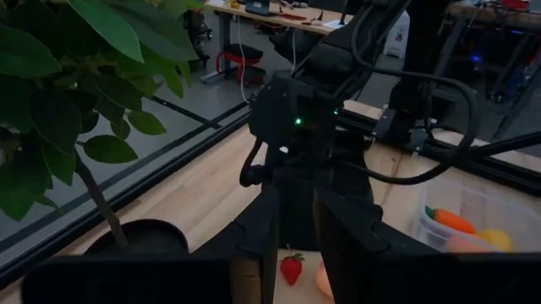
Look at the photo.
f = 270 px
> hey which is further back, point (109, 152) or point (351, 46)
Point (351, 46)
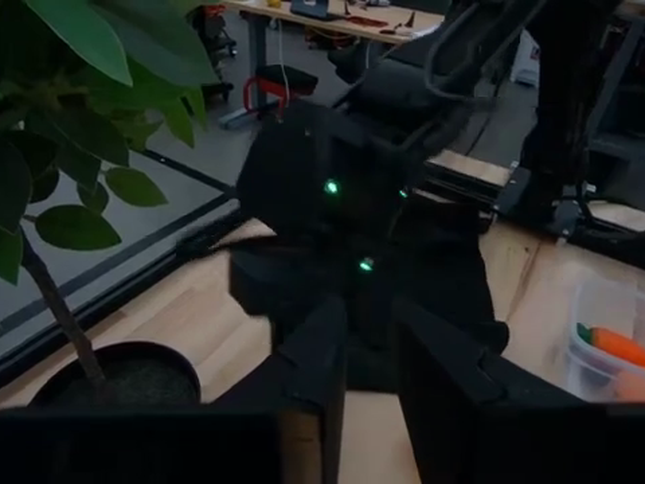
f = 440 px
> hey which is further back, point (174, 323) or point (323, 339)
Point (174, 323)
